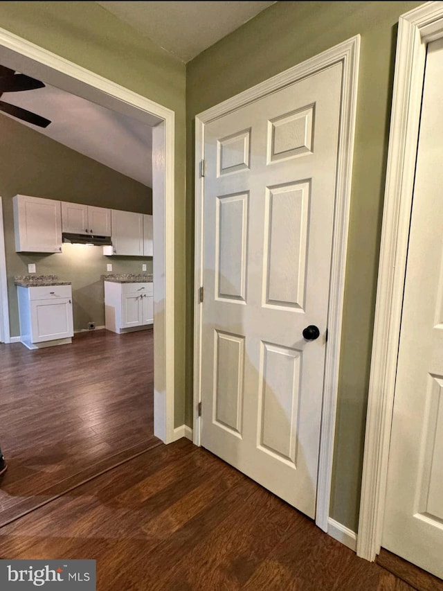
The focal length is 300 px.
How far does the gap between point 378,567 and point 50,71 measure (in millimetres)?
2513

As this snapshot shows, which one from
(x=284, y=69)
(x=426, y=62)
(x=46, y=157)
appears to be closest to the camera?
(x=426, y=62)

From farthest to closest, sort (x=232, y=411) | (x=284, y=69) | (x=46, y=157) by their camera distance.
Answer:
(x=46, y=157) > (x=232, y=411) > (x=284, y=69)

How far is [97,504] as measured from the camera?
4.99 ft

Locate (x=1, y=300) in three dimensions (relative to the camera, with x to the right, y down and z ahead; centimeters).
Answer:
(-310, 7, 421)

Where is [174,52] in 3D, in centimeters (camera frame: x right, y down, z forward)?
(-23, -119, 147)

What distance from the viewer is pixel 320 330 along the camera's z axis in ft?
4.31

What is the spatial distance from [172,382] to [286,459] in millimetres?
836

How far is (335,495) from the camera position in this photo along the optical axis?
134cm

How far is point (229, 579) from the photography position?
118cm

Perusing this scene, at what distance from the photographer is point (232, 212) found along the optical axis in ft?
5.30

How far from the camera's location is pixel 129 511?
1.48m

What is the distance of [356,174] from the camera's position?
1.18 m

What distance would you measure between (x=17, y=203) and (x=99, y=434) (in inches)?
137

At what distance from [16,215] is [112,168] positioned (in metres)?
1.77

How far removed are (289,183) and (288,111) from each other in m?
0.31

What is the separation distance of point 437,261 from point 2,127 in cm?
520

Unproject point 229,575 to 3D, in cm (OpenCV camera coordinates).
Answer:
(3, 112, 120)

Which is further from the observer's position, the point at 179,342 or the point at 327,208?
the point at 179,342

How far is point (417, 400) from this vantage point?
3.86 feet

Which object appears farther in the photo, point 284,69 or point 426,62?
point 284,69

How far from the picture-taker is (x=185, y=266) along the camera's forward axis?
1.95 m

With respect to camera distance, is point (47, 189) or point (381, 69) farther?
point (47, 189)
